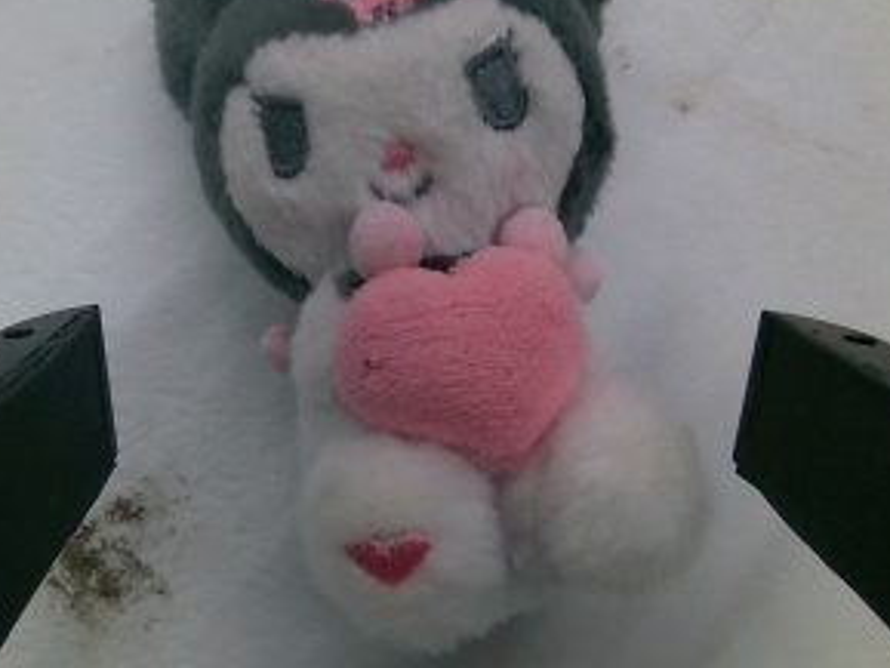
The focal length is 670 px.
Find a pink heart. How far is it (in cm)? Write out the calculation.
Position in the image: (420, 312)
Edges: (352, 302), (577, 385)
Apparent size = √((577 - 352)² + (385 - 302)²) = 240 px
Actual size ≈ 2.7 cm
Distance = focal length · actual size / apparent size = 670 · 2.7 / 240 = 7.5 cm
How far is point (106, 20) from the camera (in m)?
0.153
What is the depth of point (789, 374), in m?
0.084
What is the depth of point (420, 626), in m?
0.073
